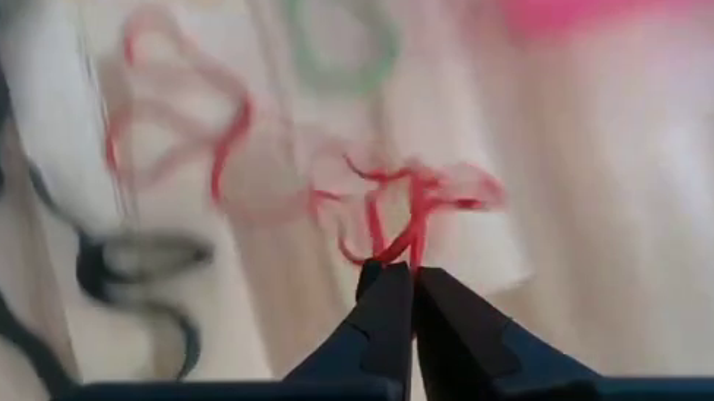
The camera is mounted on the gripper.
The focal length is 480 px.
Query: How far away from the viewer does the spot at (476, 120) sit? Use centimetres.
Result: 23.8 centimeters or so.
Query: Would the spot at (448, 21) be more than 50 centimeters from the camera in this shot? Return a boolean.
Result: false
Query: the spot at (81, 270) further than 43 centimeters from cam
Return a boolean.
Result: false
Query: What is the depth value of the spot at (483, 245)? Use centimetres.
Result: I'd say 23.3 centimeters.
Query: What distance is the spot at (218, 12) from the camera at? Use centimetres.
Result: It's 24.4 centimeters away.
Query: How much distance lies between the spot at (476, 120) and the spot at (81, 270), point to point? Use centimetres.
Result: I'd say 20.9 centimeters.
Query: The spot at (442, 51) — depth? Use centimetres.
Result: Roughly 24.0 centimeters.
